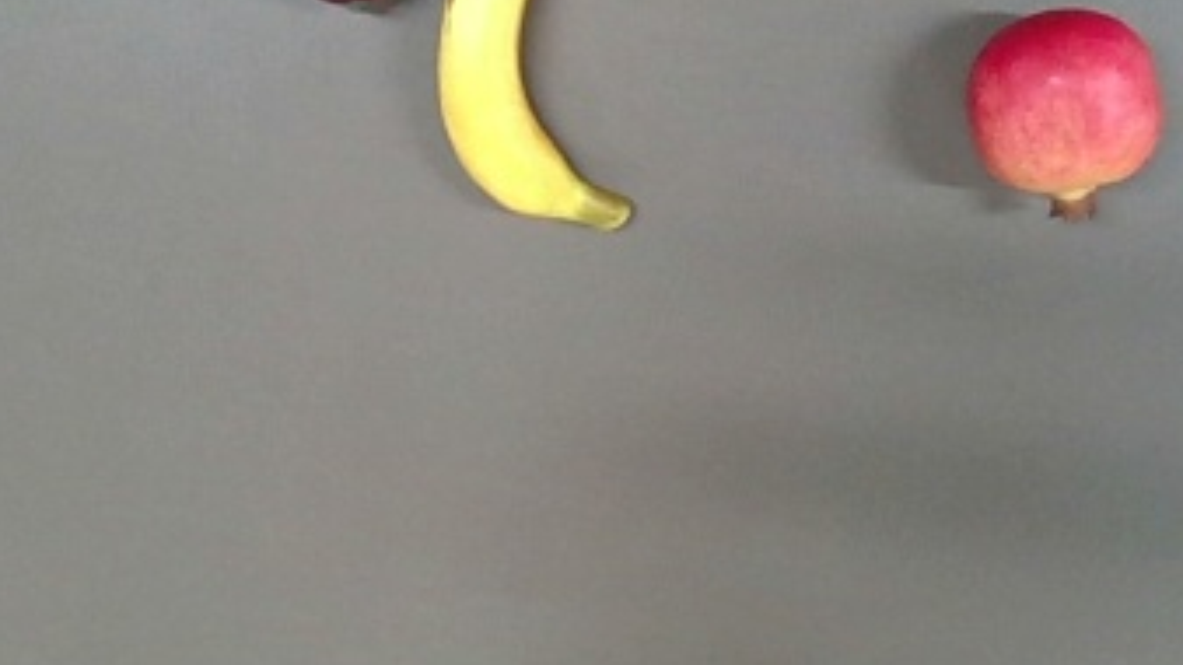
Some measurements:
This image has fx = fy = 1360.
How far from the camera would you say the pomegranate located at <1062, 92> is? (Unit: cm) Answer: 53.5 centimeters
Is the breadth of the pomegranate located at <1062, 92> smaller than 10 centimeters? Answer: yes
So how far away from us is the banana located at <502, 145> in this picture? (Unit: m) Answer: 0.594 meters
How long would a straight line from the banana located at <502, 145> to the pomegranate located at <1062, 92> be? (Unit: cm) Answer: 23.0 centimeters
